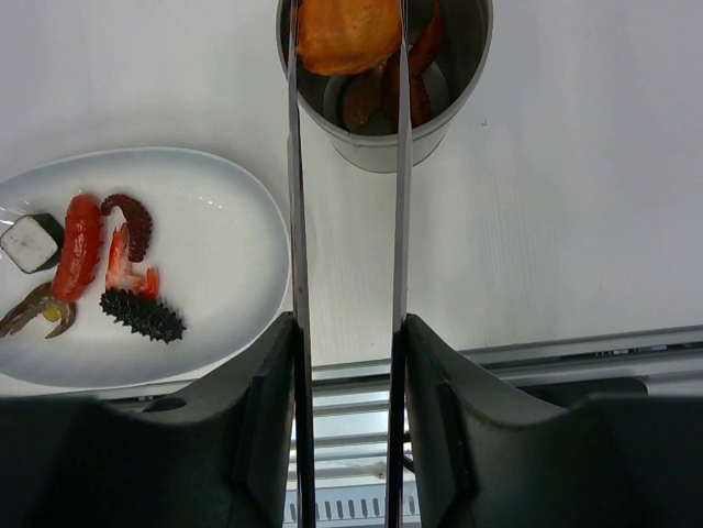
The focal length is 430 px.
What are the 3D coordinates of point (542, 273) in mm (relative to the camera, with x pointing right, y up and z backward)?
(156, -4, -360)

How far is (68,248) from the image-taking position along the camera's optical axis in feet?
1.178

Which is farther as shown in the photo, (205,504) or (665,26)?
(665,26)

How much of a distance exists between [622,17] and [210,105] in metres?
0.339

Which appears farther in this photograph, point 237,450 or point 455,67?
point 455,67

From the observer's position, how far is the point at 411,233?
1.194ft

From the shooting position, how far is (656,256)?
1.151ft

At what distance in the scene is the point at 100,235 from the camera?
1.232 ft

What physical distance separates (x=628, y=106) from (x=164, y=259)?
0.407 metres

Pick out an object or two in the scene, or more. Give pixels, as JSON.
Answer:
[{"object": "dark grey lunch box", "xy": [439, 114]}]

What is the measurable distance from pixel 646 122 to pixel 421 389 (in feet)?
1.134

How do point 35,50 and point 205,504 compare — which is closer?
point 205,504

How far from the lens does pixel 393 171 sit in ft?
1.158

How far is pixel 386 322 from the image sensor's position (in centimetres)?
37.5

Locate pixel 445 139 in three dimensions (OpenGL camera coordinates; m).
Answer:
(0.074, 0.106, -0.353)

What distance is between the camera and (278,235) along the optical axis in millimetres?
348

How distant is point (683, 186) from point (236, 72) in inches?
14.90

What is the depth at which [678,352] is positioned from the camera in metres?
0.360
